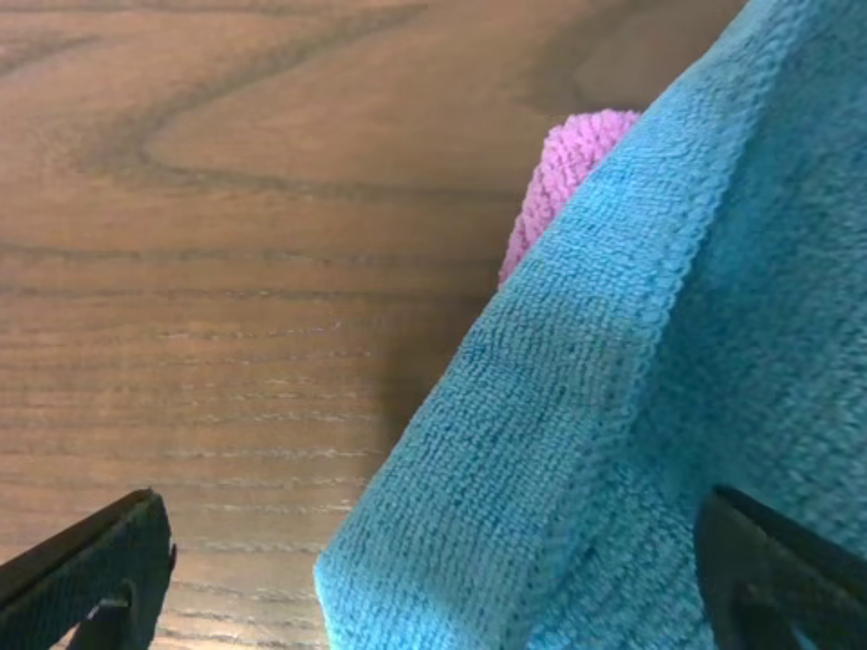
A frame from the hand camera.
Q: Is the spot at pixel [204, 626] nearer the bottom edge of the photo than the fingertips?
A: Yes
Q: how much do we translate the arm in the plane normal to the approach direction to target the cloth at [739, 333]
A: Right 2.5 inches, then up 0.8 inches
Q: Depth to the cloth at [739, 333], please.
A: 4.6 inches
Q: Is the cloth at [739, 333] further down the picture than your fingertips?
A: No
